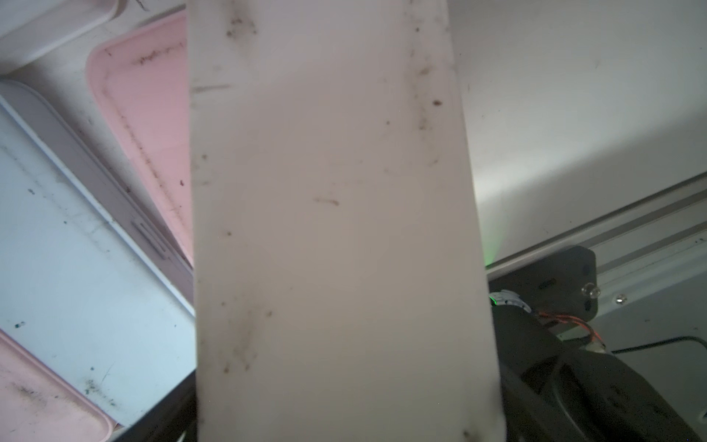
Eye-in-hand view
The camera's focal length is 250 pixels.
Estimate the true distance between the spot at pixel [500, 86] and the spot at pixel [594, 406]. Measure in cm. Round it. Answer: Around 17cm, point to point.
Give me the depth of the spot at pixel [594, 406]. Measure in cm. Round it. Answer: I'd say 11cm.
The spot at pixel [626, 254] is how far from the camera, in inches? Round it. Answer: 9in or so.
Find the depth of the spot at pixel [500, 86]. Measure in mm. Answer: Around 168mm.
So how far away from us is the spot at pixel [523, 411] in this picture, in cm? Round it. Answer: Maybe 7cm.
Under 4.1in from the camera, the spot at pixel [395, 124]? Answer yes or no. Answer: yes
